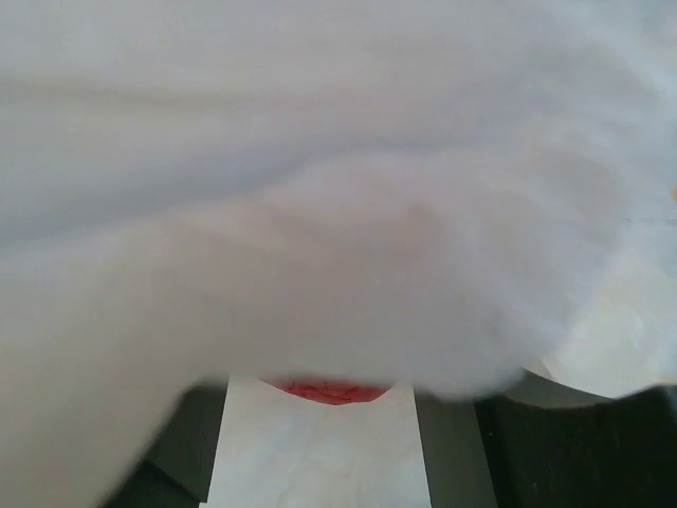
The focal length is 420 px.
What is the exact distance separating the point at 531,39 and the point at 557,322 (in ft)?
0.71

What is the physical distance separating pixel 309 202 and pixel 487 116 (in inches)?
5.92

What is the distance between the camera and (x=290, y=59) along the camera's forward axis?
10.54 inches

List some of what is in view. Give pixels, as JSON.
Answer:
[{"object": "small red fruit", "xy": [329, 391]}]

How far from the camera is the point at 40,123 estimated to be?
8.95 inches

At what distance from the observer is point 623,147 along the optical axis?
0.33 metres

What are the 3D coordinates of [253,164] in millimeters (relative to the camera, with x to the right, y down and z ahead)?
(-54, -58, 254)

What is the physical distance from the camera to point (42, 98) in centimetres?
22.9

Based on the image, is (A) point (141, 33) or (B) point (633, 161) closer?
(A) point (141, 33)

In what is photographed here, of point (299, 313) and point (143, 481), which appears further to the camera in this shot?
point (299, 313)

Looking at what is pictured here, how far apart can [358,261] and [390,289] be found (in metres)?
0.03

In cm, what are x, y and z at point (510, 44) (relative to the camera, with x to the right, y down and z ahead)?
(12.9, -16.4, 31.4)

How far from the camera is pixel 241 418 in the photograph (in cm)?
22.8

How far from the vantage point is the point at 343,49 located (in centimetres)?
27.8

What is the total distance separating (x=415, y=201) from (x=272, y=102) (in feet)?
0.37

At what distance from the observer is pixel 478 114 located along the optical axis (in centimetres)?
30.0

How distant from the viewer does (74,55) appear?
0.23m

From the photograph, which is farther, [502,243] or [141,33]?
[502,243]
